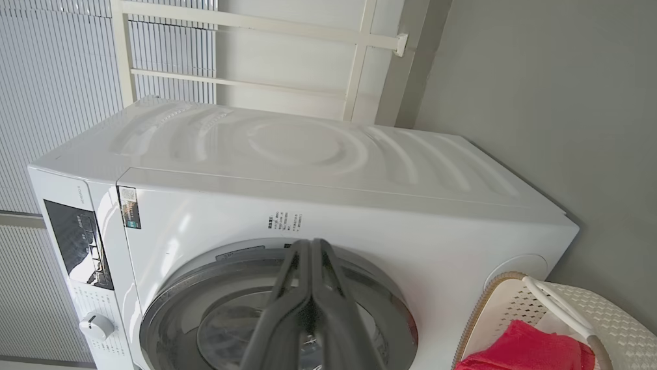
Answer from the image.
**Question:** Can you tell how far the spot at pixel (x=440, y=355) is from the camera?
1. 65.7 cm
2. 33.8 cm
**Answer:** 1

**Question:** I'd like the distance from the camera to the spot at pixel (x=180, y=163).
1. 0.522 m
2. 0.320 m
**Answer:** 1

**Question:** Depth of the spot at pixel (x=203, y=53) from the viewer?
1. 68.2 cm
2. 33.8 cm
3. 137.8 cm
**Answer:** 3

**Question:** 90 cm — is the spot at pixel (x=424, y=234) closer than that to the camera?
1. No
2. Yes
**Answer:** 2

